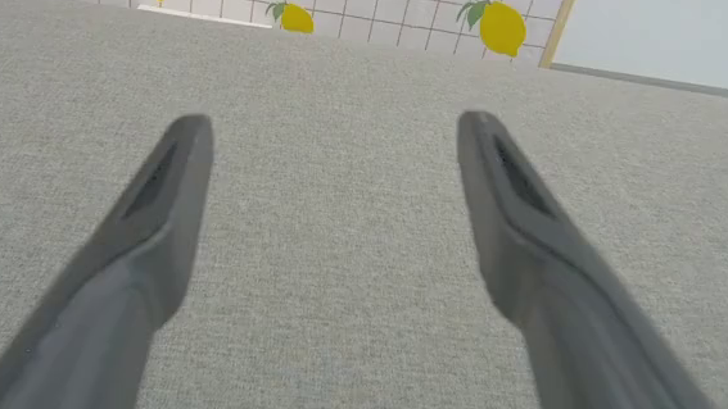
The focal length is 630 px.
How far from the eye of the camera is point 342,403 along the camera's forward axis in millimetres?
239

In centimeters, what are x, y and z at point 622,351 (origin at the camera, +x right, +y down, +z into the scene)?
(2.6, 1.5, 7.0)

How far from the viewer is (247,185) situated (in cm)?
30.9

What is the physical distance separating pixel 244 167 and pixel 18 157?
112 millimetres

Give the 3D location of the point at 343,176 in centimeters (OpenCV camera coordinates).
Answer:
(-1.1, -1.6, 33.0)

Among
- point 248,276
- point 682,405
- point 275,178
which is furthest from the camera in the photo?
point 275,178

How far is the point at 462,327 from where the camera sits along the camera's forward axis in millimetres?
274

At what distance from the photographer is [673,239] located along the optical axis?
34.8 cm

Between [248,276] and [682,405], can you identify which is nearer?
[682,405]

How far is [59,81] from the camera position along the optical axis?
1.154ft

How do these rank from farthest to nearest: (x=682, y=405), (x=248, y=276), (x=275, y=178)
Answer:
1. (x=275, y=178)
2. (x=248, y=276)
3. (x=682, y=405)

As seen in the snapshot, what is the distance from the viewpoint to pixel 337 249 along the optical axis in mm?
290

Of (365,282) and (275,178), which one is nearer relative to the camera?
(365,282)

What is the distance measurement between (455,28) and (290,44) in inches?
23.96

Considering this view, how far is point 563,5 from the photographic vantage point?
3.242 feet

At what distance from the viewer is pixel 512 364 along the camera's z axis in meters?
0.266

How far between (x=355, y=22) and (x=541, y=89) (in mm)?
565

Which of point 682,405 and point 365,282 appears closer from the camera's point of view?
point 682,405

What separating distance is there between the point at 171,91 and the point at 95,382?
0.320 meters

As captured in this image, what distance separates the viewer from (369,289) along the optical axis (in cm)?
27.8

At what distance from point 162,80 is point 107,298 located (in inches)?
12.79

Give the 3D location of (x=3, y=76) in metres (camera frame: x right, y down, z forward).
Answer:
(-0.216, -0.075, 0.347)

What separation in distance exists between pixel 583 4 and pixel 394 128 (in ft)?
3.078
